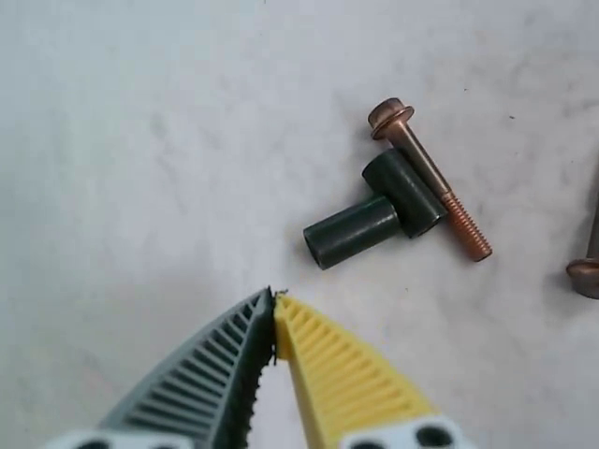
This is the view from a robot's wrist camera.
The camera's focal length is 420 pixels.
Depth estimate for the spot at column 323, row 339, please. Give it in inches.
4.3
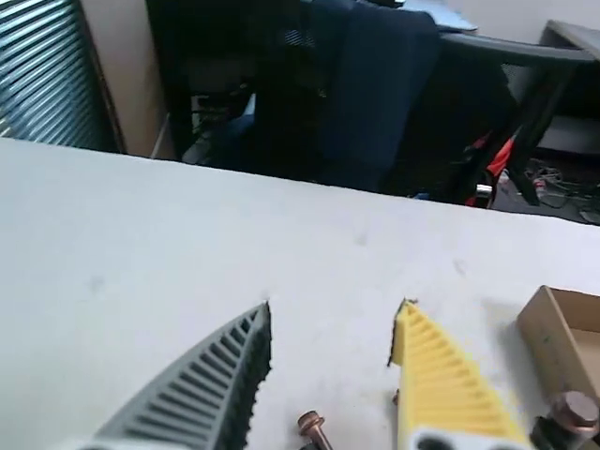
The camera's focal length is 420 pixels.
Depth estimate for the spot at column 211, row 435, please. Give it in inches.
3.1
